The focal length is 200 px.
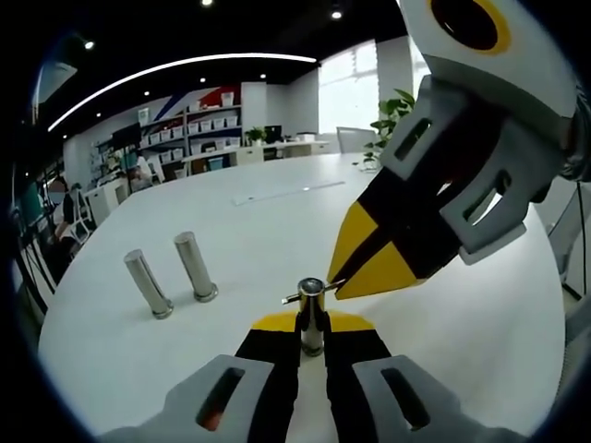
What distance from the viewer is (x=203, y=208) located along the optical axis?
1.258 feet

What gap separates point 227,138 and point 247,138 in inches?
69.00

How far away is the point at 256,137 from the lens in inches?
116.71

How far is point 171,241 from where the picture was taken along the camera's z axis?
10.08 inches

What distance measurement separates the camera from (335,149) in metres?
3.693

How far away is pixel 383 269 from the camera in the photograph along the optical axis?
0.258 feet

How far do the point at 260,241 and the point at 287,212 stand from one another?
0.326 feet

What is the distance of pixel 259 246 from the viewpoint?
0.796ft

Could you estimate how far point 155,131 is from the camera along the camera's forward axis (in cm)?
346.4

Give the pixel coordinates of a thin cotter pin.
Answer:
(290,299)

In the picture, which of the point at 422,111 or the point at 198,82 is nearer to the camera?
the point at 422,111

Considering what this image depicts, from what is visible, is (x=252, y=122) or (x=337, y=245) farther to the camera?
(x=252, y=122)

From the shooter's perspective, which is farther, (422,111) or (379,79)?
(379,79)

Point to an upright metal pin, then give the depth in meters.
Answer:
[311,308], 0.097 meters

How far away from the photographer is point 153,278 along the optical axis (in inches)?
5.05

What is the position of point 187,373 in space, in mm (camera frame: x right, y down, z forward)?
(-85, 105, 90)

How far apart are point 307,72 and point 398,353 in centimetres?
545.0

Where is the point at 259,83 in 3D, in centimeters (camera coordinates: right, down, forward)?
(-134.4, -394.4, 424.6)

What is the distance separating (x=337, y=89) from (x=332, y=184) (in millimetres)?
3854
